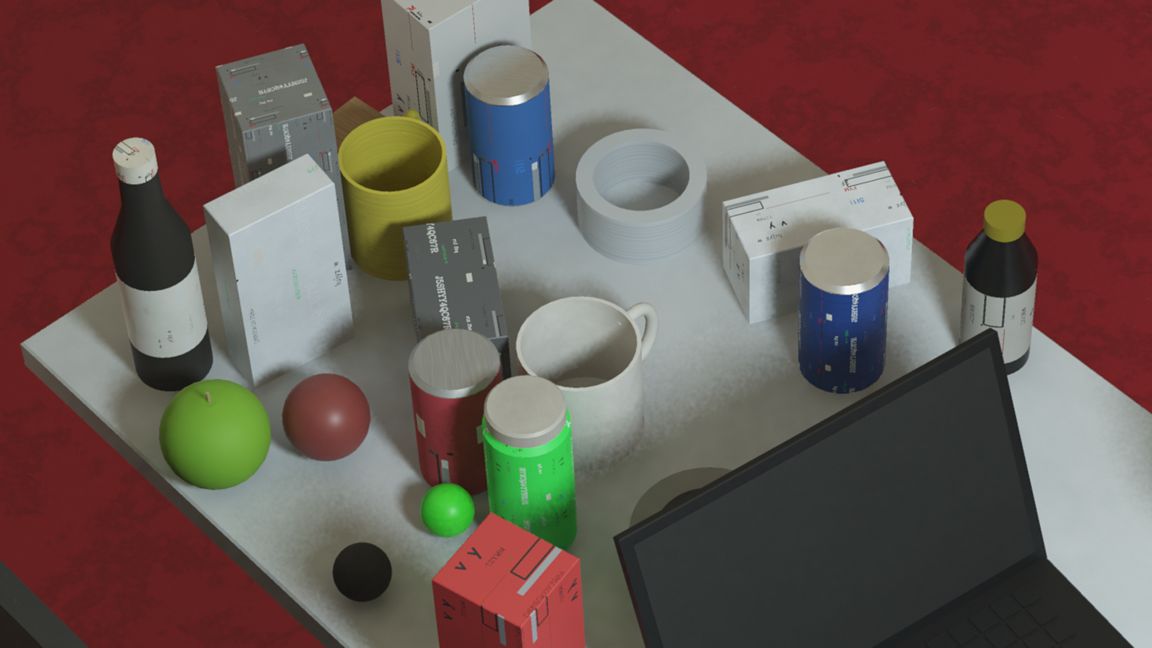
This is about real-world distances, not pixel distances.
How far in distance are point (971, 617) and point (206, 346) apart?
2.031 feet

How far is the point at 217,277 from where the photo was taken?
8.441ft

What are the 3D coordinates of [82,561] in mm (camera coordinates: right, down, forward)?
(-517, 249, 3614)

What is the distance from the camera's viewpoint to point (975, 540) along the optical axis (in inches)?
96.02

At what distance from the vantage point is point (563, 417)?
240.9 cm

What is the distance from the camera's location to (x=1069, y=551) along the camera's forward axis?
2496mm

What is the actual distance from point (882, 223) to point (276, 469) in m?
0.49

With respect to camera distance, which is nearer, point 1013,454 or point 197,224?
point 1013,454

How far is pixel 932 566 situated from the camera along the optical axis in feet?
7.96

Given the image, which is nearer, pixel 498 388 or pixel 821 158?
pixel 498 388

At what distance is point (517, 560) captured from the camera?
2.29 metres

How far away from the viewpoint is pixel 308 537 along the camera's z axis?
8.307ft

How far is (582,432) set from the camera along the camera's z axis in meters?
2.53

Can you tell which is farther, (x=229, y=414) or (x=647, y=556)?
(x=229, y=414)

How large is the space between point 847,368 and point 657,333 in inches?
5.75

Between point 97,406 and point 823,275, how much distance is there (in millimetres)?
563

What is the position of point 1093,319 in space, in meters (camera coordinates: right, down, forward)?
(0.568, -0.005, 3.780)
